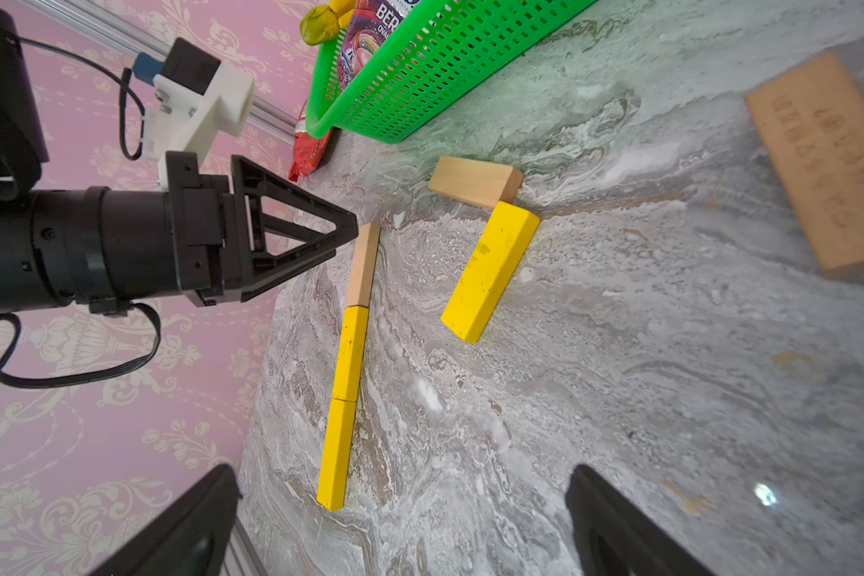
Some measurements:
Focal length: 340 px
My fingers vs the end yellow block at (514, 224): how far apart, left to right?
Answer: 7.4cm right.
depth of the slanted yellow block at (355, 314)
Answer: About 36.3cm.
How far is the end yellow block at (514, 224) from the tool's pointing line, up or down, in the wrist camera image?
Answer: 2.5cm up.
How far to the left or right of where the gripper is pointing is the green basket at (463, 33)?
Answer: 4.6cm right.
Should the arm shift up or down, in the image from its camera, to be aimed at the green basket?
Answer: Up.
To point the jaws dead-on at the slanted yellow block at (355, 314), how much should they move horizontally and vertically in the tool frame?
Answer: 4.7cm left, then 9.5cm down.
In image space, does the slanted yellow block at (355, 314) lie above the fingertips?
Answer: Yes.
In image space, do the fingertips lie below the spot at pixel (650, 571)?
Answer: No.
